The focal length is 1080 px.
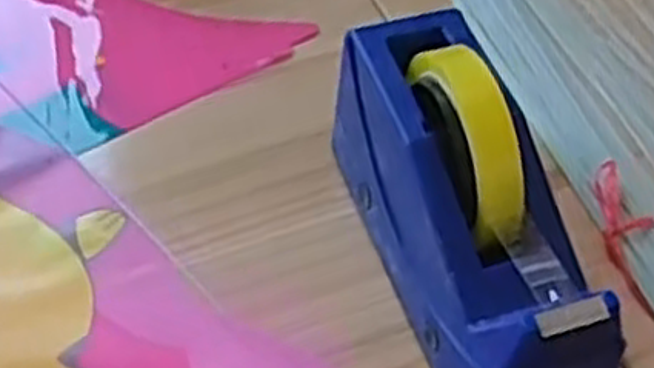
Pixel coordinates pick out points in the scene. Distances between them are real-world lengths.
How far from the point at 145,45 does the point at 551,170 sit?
0.255 m

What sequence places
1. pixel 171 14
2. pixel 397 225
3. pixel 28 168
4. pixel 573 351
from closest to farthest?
pixel 573 351
pixel 397 225
pixel 28 168
pixel 171 14

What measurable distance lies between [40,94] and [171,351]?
18.7 centimetres

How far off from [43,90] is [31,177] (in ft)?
0.205

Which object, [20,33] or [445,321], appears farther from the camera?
[20,33]

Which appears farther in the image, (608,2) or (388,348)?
(608,2)

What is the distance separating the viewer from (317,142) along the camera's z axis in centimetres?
63.2

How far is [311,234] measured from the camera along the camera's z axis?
0.586 m

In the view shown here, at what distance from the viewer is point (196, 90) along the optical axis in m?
0.643

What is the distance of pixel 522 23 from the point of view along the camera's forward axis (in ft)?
2.234

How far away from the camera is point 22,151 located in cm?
60.4

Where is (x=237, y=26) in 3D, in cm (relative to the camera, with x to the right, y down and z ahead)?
(-5.6, -9.8, 67.5)

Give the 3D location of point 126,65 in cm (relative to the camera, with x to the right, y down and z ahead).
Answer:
(-11.9, -7.1, 64.8)

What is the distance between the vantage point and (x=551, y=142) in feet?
2.021

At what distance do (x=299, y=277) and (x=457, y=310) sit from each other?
0.111m

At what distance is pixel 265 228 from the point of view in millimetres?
591

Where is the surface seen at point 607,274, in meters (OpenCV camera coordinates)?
(0.149, 0.048, 0.566)

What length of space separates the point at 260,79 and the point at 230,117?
0.035 m

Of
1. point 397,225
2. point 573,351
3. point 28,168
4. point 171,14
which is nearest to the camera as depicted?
point 573,351

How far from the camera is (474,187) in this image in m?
0.490

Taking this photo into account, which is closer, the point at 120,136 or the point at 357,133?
the point at 357,133

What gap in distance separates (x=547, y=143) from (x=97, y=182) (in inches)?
10.01

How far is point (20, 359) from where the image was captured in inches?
20.72
